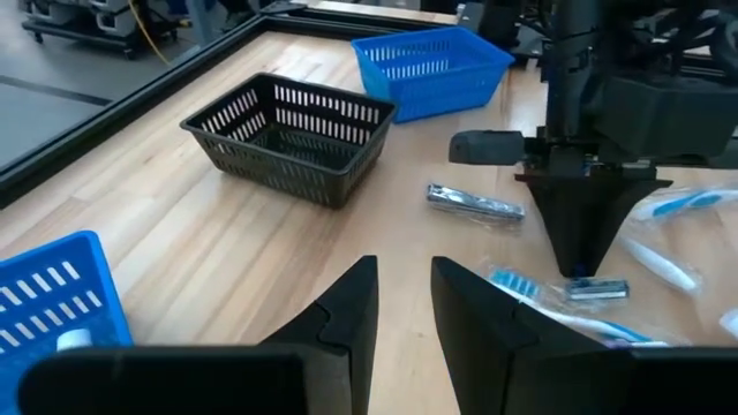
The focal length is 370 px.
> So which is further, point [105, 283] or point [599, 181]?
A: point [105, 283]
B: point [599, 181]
B
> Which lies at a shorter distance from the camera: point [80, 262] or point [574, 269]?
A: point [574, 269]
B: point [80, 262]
B
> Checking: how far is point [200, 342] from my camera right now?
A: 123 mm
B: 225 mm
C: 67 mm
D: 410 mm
B
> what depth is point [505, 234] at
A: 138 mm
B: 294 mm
B
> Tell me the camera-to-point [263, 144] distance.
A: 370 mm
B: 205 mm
A
